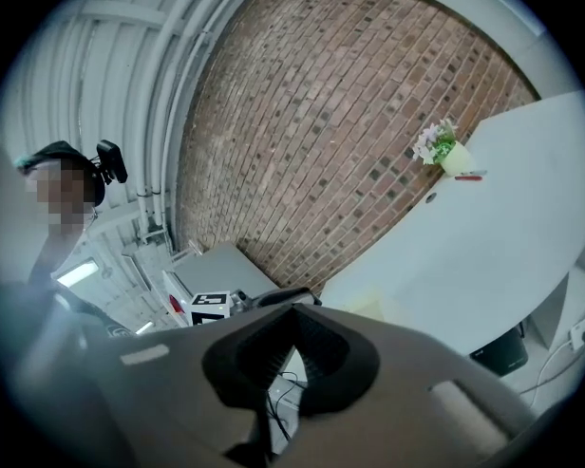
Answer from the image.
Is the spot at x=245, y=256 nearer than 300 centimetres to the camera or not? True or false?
true
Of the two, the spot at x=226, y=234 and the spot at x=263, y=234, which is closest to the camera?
the spot at x=263, y=234
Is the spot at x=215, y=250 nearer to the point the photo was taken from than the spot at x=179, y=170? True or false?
true
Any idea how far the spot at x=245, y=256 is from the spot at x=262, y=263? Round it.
15 centimetres
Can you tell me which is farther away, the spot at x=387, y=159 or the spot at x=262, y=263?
the spot at x=262, y=263
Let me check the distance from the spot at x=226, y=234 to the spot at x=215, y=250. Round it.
26 centimetres
